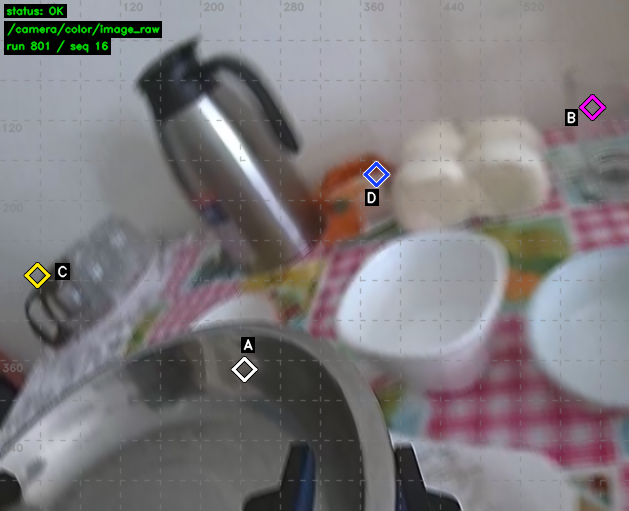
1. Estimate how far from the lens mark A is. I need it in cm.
17.1
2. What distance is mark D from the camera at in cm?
51.0
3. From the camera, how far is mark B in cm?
30.5
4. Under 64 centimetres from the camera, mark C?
No
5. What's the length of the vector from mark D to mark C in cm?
96.4
